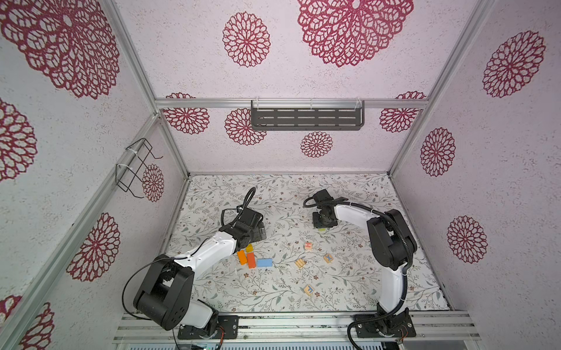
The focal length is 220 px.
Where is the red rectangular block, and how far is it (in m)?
(250, 256), 0.921 m
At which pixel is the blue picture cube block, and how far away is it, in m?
(309, 290), 0.824 m
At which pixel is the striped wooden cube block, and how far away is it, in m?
(300, 262), 0.894 m
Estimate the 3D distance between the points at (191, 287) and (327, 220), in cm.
54.5
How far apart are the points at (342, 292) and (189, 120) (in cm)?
100.7
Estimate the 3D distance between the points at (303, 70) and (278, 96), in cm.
14.6
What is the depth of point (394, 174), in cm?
126.1
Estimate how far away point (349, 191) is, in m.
1.16
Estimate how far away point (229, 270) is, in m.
0.89
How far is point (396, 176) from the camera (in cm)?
126.4
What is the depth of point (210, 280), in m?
0.86
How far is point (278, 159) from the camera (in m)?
1.23
